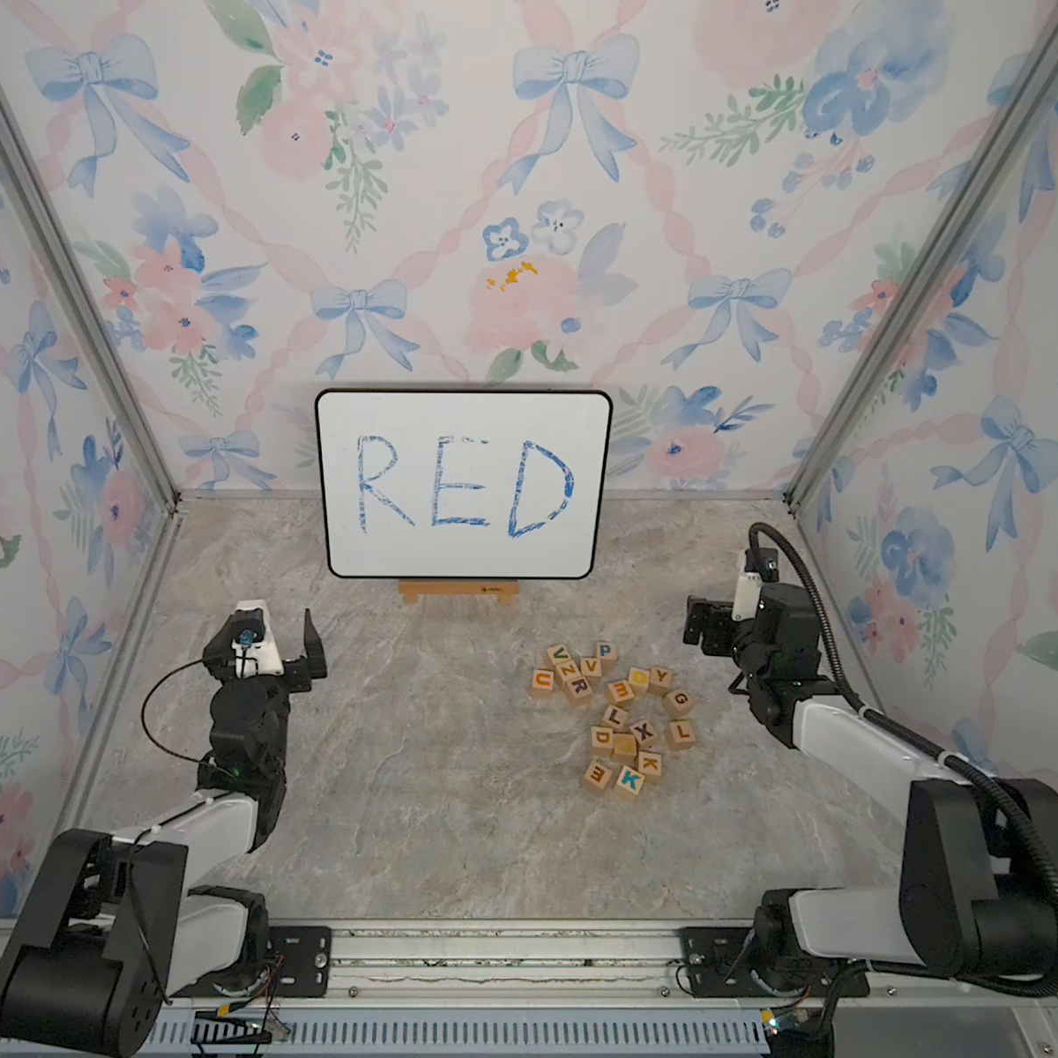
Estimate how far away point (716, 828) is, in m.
0.863
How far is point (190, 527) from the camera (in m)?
1.202
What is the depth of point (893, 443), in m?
1.025
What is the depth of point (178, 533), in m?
1.201
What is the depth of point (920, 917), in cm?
46.3
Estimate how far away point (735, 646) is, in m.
0.796
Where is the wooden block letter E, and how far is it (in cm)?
(598, 775), 87.5 cm
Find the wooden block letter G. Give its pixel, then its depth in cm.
(681, 702), 94.2 cm
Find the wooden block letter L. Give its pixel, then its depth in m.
(681, 733), 0.912 m
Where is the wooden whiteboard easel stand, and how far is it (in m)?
(505, 590), 1.041 m
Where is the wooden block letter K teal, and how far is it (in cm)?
(628, 783), 86.5 cm
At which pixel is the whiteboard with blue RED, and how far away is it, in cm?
(416, 484), 98.4 cm
